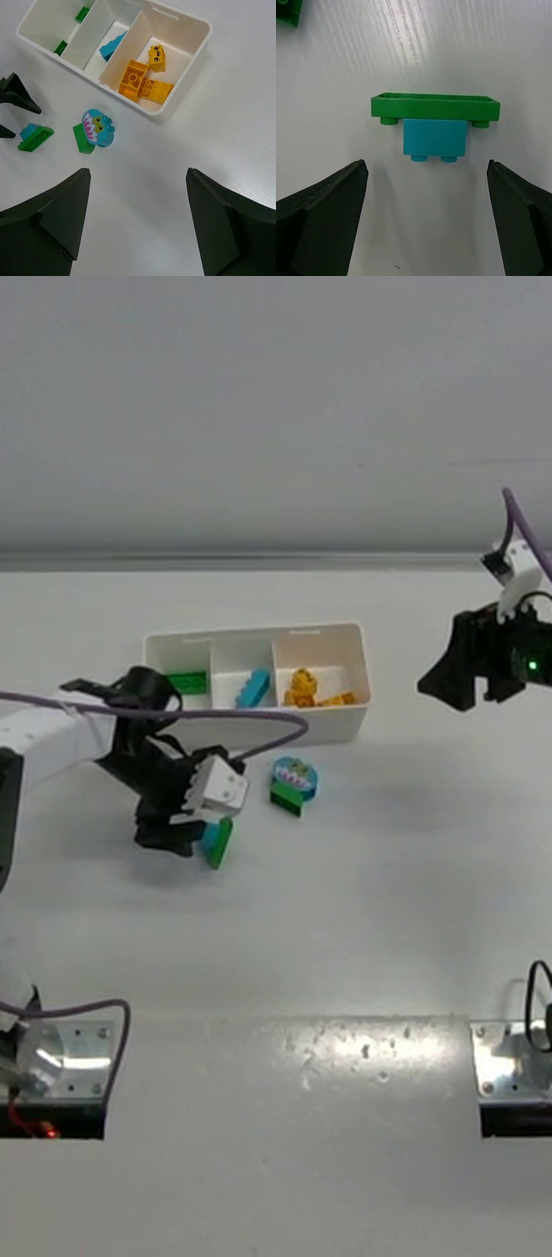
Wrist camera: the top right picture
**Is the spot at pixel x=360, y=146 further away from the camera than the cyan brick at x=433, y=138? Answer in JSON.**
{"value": true}

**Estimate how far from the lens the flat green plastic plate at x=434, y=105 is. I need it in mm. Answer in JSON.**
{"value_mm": 135}

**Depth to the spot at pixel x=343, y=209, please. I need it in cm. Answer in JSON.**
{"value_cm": 11.9}

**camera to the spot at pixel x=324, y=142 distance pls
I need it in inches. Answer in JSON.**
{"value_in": 6.9}

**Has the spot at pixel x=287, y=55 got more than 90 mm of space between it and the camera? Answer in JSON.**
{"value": true}

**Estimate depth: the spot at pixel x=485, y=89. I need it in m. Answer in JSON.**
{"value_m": 0.160}

